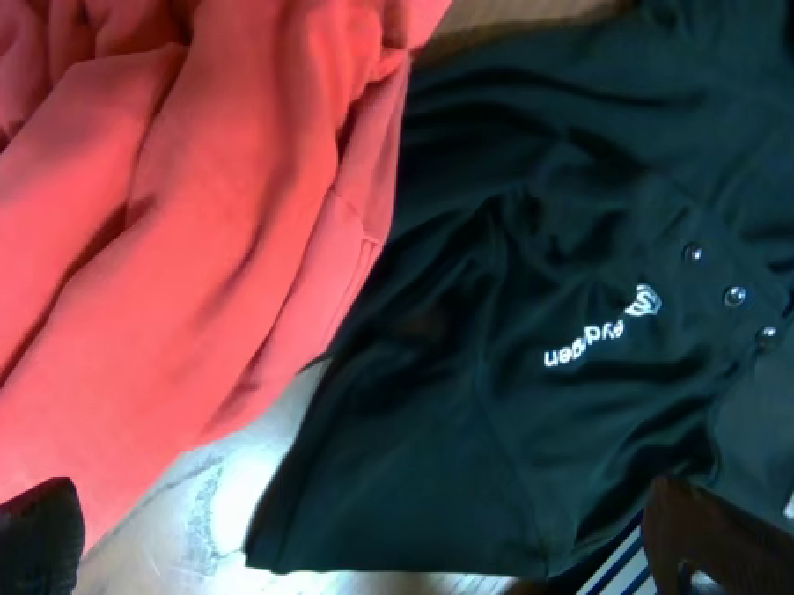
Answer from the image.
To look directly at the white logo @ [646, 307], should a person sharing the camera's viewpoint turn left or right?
right

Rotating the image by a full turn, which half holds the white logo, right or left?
right

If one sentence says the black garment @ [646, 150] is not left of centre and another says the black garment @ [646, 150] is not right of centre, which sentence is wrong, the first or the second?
the second

